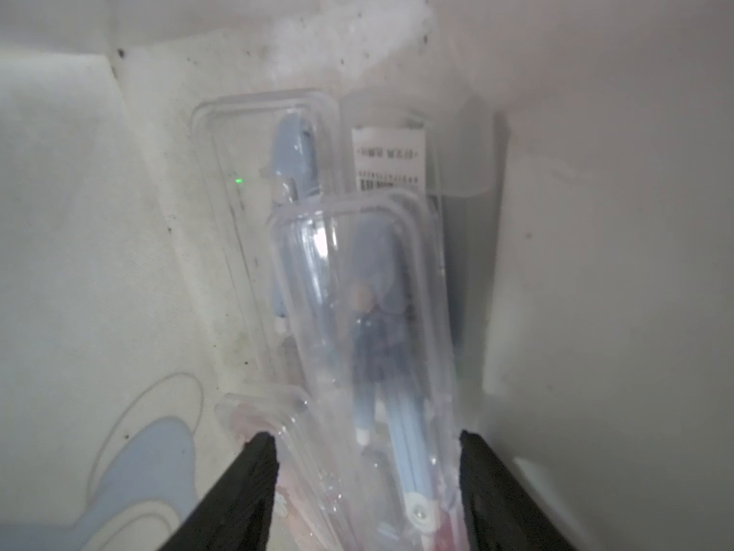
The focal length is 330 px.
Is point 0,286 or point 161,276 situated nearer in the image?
point 0,286

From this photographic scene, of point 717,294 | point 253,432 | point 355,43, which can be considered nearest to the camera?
point 717,294

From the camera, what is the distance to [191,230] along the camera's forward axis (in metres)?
0.124

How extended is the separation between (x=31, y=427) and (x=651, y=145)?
170mm

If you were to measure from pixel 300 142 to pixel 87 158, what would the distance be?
2.68 inches

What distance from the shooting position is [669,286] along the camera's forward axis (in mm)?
60

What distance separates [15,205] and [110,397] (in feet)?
0.209

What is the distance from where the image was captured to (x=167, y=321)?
0.418ft

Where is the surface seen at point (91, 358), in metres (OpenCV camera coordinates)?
(-0.093, 0.026, 0.109)

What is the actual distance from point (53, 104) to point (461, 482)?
0.154m

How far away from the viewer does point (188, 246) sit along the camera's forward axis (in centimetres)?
12.7

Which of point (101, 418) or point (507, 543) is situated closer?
point (507, 543)

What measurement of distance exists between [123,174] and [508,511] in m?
0.141

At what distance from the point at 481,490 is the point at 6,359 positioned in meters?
0.134

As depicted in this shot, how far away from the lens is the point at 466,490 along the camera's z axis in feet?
0.294

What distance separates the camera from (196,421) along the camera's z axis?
0.139m

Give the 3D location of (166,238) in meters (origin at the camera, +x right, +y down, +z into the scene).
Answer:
(-0.077, -0.013, 0.124)

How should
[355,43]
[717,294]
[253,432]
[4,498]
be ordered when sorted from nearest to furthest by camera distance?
[717,294], [355,43], [4,498], [253,432]

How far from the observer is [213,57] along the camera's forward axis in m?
0.094

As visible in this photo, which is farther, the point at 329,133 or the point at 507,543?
the point at 329,133

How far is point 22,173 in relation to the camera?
89 millimetres

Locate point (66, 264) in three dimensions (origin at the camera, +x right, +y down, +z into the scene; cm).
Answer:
(-9.3, -0.3, 10.0)

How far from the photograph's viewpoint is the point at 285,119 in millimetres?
90
